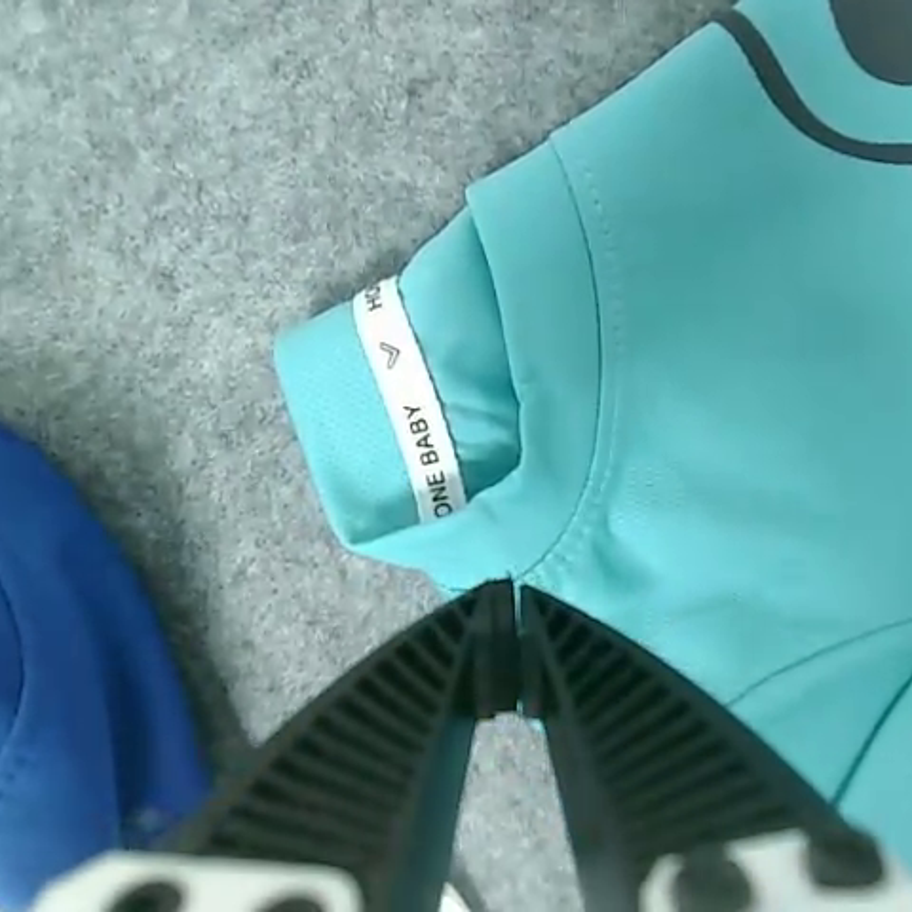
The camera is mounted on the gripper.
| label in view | Yes. |
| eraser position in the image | Not visible. |
